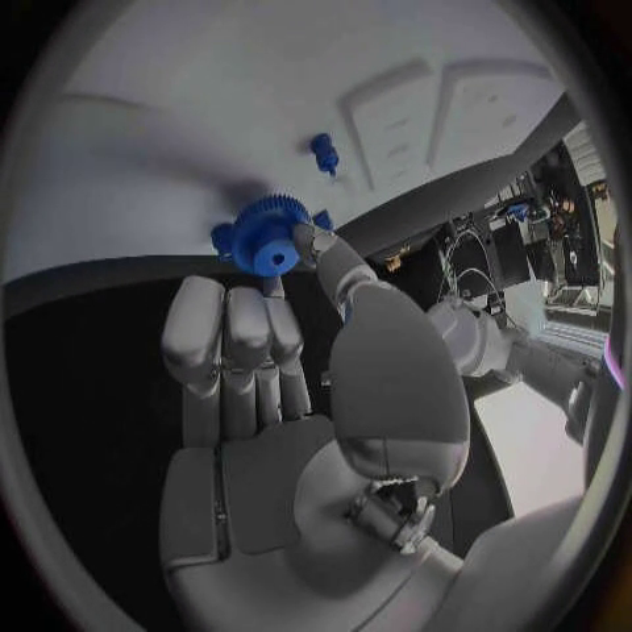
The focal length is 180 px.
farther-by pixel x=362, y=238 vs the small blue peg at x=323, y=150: 27.8 cm
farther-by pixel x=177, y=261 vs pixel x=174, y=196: 7.2 cm
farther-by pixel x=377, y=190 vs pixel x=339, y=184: 2.5 cm
